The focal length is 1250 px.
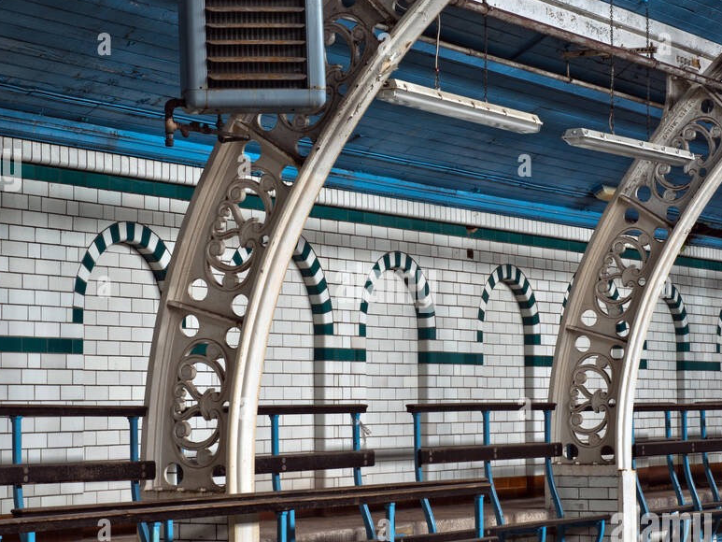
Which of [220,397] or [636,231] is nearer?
[220,397]

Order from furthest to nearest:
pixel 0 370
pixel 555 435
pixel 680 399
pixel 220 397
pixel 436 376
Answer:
pixel 680 399
pixel 436 376
pixel 555 435
pixel 0 370
pixel 220 397

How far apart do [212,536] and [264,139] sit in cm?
269

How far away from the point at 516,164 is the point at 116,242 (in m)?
5.04

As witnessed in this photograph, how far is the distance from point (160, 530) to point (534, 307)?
25.6 ft

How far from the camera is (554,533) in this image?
11.7 metres

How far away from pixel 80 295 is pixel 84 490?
1.66m

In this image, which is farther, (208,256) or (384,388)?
(384,388)

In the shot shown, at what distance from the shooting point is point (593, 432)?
1180 centimetres

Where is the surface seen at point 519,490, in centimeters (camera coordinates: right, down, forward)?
(194, 267, 1506)

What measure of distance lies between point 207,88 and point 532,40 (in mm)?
4455

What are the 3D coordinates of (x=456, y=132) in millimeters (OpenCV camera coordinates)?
(978, -1419, 12832)

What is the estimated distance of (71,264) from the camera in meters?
10.7

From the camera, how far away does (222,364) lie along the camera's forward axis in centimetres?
887

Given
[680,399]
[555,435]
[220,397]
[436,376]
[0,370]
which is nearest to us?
[220,397]

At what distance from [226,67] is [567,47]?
4660 millimetres

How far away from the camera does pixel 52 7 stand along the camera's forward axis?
28.9ft

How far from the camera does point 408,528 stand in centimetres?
1062

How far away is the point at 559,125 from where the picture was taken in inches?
523

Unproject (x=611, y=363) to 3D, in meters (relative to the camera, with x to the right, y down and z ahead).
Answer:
(2.36, 0.87, 11.68)

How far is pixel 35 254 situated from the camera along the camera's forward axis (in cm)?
1041

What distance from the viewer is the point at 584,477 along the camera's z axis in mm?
11692

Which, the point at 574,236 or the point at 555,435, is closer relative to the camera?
the point at 555,435
